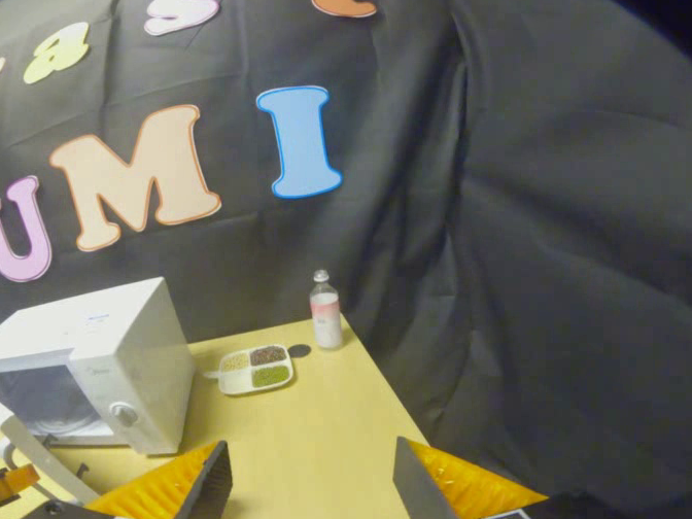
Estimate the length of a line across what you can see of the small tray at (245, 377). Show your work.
True size ~ 16.3 cm
Edge pixels: (217, 377), (292, 362)
Apparent size = sqrt((292 - 217)**2 + (377 - 362)**2) = 76 px
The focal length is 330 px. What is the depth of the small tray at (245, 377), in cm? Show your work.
Depth = focal length * true size / apparent size = 330 * 16.3 / 76 = 70.8 cm
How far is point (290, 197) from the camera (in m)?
0.695
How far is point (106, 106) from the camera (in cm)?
47.7
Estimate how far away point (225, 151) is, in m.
0.609
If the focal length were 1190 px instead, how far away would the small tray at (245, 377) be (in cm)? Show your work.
Depth = focal length * true size / apparent size = 1190 * 16.3 / 76 = 255.2 cm
